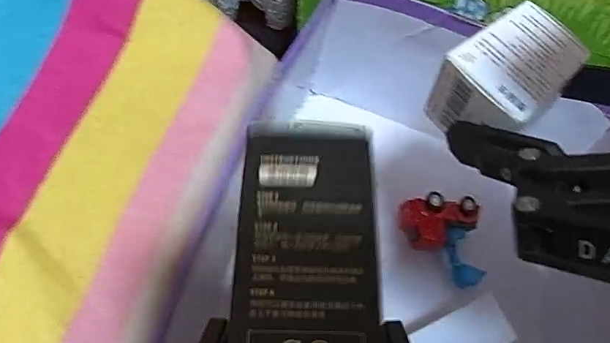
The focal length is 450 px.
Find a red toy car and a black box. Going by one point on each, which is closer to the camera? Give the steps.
Red toy car: pixel (436, 218), depth ≈ 27.4 cm
Black box: pixel (304, 270), depth ≈ 11.0 cm
Compare the depths: 11.0 < 27.4
Closer: black box
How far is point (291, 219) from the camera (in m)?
0.115
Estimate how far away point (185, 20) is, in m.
0.193
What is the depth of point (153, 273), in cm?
15.6
